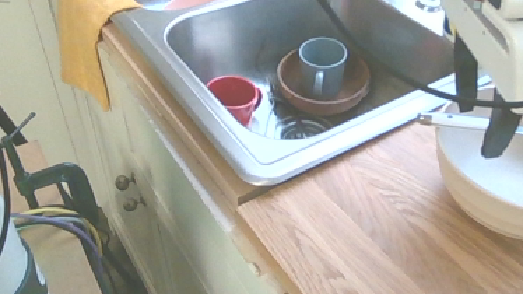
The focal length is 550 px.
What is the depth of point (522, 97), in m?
0.416
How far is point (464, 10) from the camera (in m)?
0.512
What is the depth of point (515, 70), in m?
0.410
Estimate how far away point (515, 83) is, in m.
0.416
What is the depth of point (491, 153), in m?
0.517
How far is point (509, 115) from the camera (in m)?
0.481
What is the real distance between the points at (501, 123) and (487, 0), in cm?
12.7
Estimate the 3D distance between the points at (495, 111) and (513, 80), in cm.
7.6
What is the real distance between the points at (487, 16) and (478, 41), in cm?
2.7
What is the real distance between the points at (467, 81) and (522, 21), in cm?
18.4
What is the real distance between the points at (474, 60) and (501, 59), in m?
0.121
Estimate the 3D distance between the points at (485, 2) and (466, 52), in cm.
13.0
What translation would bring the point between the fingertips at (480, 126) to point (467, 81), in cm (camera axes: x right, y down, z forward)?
-0.7, -4.6, 1.6
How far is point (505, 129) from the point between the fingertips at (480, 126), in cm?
6.6
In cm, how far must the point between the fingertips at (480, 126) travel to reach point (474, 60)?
6.7
